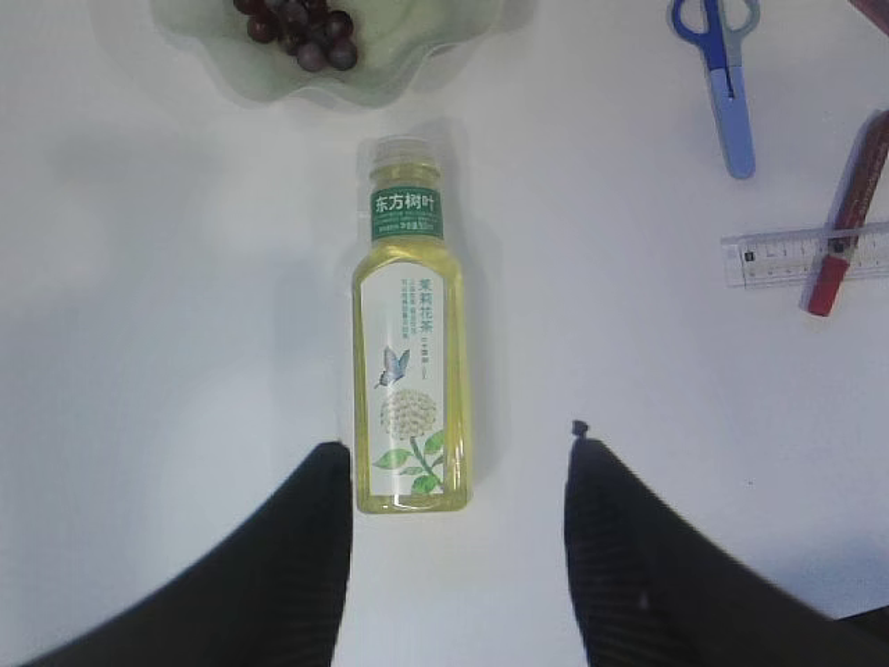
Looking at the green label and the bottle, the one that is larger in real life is the bottle.
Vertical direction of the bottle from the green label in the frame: down
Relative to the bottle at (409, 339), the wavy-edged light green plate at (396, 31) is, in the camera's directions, 12 mm to the left, 194 mm up and 86 mm forward.
